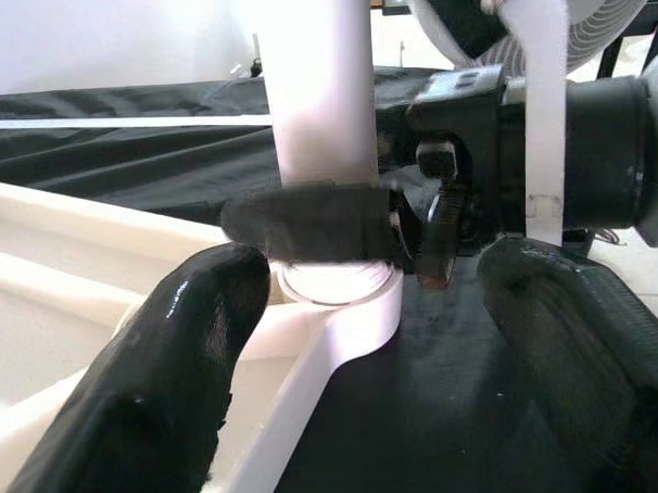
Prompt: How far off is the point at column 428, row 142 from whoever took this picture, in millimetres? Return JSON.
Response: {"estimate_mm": 135}

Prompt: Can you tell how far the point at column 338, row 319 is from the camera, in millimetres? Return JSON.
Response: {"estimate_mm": 196}

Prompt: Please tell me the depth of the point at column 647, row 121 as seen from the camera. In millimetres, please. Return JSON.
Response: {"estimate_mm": 111}

